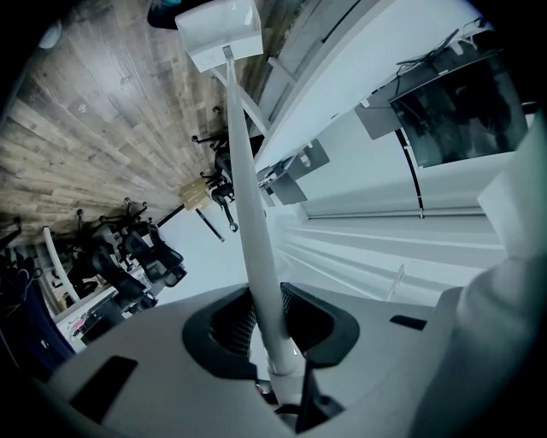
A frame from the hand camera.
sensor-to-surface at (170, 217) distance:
96 inches
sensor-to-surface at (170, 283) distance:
44 inches
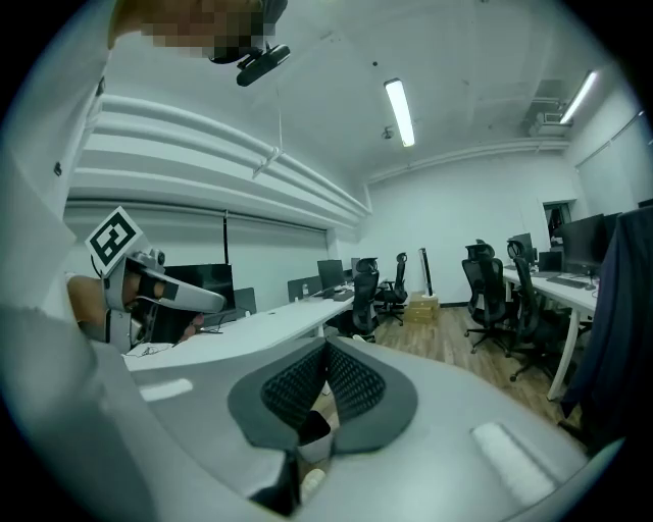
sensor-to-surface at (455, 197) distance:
90 inches
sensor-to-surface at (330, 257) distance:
109 inches
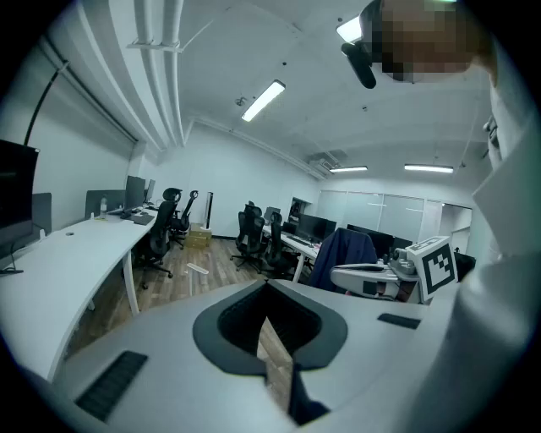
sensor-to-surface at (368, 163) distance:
134 inches
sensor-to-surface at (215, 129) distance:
108 inches
